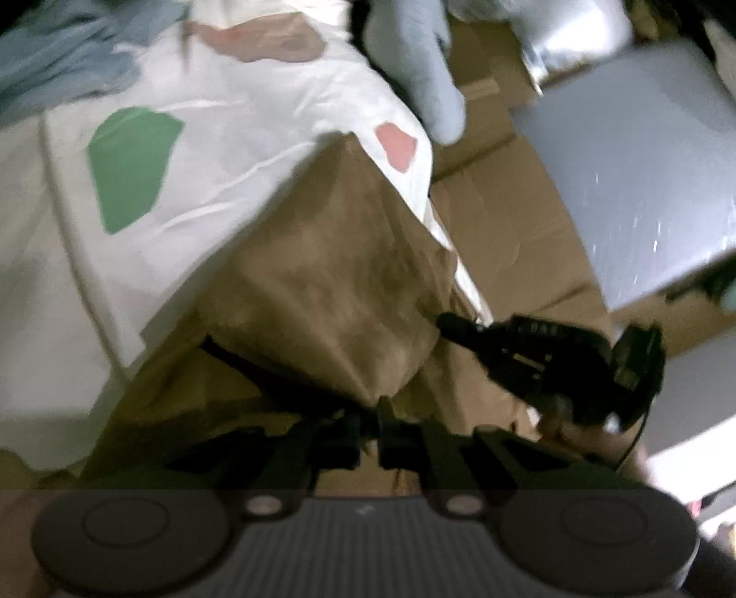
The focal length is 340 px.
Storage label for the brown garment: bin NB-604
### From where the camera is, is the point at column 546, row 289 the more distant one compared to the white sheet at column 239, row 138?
Yes

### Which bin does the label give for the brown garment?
Bin NB-604

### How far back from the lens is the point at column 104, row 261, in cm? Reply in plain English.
Relative to the camera, the point at column 104, row 261 sits at a depth of 9.9cm.

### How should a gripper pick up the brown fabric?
Pinch a raised fold gently and lift it slowly so it doesn't snag or drag the bedding.

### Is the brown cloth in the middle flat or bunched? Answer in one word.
Bunched

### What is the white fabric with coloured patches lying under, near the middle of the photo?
The brown cloth

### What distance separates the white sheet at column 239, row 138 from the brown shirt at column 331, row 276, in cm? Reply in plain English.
The segment joining the white sheet at column 239, row 138 and the brown shirt at column 331, row 276 has a length of 10.8cm.

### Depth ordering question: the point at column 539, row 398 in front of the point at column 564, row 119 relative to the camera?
Yes

